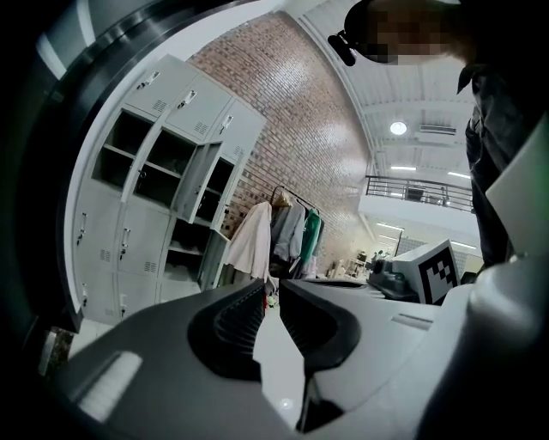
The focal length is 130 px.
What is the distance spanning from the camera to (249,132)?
32.20 inches

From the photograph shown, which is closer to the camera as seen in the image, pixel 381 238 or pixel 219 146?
pixel 219 146

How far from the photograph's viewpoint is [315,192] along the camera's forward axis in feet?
7.162

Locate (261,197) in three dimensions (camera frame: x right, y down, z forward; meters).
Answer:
(-0.163, -0.246, 1.496)

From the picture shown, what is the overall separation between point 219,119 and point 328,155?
216.7 centimetres

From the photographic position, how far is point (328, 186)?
242.5 cm

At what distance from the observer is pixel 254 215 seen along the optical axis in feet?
3.997

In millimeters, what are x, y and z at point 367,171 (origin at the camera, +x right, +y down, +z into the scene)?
(3599, -1823, 4265)

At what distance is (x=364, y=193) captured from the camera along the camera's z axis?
4.298 metres

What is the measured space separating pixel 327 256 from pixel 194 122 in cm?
343.2

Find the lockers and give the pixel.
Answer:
(162,172)

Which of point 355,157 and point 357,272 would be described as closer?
point 355,157

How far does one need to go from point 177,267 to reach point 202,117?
3.542ft

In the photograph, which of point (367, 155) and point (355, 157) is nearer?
point (355, 157)

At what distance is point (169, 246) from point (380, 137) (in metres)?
6.326

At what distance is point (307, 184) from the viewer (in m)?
1.995

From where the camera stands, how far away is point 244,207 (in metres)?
1.380

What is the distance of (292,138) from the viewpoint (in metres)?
1.599
